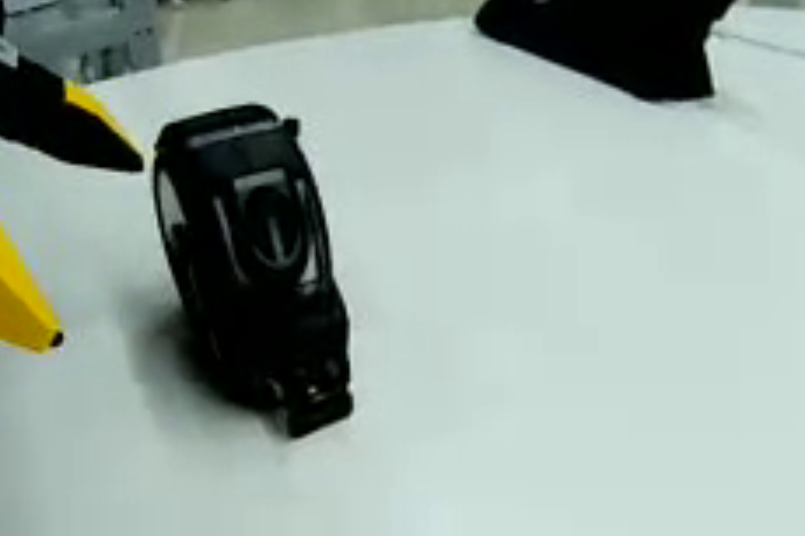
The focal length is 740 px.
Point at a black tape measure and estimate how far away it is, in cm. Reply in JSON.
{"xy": [236, 190], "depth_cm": 22.1}
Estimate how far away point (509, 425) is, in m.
0.244
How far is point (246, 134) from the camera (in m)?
0.229
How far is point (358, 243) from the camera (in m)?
0.337
